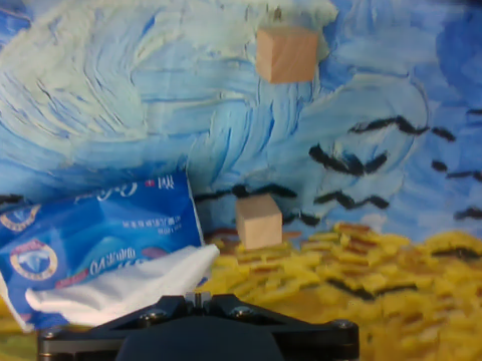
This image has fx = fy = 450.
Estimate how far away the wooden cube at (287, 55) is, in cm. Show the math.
Actual size ≈ 3.8 cm
Edge pixels: (256, 55), (315, 55)
Size in pixels = 315 - 256 = 59 px
Depth = focal length × actual size / size in pixels = 450 × 3.8 / 59 = 29.0 cm
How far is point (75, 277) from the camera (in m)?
0.307
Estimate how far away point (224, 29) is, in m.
0.292
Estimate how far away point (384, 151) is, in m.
0.373
